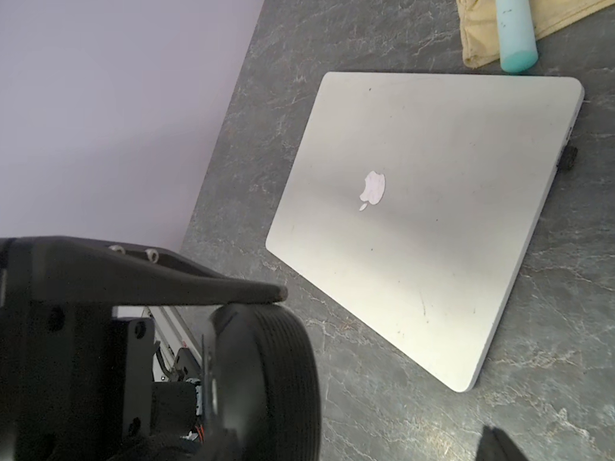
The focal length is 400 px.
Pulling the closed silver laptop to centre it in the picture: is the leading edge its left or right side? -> left
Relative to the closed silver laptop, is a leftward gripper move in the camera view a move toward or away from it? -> away from
